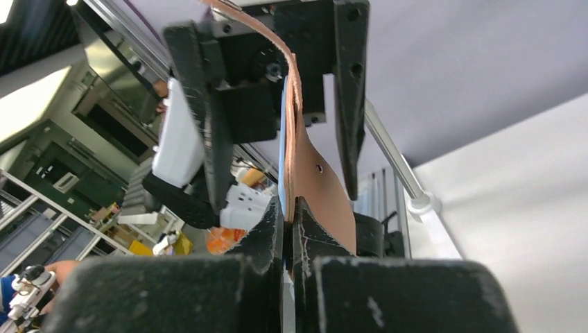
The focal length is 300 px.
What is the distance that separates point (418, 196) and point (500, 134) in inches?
8.49

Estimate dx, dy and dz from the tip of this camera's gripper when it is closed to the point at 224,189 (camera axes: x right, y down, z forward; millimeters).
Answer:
(-43, -2, 47)

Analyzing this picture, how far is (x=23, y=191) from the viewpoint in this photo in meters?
3.051

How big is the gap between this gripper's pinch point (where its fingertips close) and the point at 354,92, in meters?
0.085

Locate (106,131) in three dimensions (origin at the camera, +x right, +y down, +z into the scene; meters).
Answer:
(-2.931, -0.568, 4.687)

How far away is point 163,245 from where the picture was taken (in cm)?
338.8

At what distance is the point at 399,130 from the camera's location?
696mm

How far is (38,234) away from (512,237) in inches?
152.05

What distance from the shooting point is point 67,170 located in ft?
14.284

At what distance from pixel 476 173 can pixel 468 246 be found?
0.523 ft

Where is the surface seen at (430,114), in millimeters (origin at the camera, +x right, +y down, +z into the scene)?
(300, -117, 652)

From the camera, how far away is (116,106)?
4.759 meters

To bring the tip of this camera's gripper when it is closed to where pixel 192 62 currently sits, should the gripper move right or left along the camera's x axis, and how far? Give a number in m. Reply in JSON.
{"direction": "left", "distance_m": 0.062}

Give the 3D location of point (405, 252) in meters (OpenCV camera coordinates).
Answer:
(0.207, 0.156, 0.545)

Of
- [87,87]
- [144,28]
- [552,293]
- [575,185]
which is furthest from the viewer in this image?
[87,87]

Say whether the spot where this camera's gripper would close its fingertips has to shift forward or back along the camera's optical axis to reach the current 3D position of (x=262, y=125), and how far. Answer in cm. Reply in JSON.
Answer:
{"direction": "forward", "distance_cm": 9.0}

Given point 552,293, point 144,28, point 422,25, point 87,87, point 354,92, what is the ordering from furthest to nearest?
point 87,87, point 144,28, point 422,25, point 552,293, point 354,92

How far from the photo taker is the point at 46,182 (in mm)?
4170

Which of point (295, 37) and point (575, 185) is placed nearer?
point (295, 37)

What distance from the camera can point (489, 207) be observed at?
0.501 metres

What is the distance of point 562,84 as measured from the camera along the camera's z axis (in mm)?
553

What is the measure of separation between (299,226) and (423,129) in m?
0.656

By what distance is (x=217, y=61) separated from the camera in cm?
20.4

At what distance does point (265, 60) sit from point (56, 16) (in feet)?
14.818

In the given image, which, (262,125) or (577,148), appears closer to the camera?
(262,125)

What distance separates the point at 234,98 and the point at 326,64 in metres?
0.072

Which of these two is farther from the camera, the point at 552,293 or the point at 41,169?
the point at 41,169
